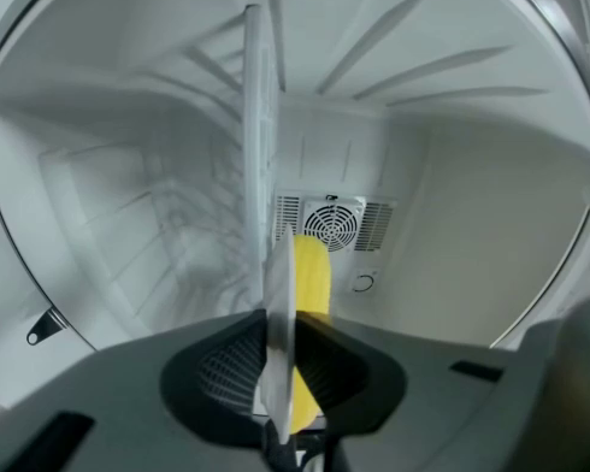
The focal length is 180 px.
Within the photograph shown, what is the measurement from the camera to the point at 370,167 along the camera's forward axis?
22.6 cm

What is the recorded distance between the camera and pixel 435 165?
20.5 centimetres

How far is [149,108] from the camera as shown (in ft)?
0.483

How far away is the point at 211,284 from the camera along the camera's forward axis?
13.08 inches

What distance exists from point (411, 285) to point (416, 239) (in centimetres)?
7.4

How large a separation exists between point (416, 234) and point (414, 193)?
6.2cm

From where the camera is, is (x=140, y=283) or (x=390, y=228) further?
(x=390, y=228)

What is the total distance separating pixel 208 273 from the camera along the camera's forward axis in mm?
319

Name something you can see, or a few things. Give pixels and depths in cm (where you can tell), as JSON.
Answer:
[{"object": "round fan grille", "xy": [328, 223], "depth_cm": 26.2}, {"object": "white plate", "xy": [276, 299]}]

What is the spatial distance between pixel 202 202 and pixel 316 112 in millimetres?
196

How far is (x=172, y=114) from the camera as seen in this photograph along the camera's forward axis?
172mm

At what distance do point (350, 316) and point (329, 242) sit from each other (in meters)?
0.163

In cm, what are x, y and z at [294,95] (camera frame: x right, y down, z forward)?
(0.1, -15.3, 16.7)

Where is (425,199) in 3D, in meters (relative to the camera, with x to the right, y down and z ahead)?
(0.190, -0.051, 0.230)

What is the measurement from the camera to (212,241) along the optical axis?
0.280m

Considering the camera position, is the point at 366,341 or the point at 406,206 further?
the point at 406,206

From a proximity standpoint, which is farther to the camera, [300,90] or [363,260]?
[363,260]

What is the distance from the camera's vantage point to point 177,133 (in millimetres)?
185
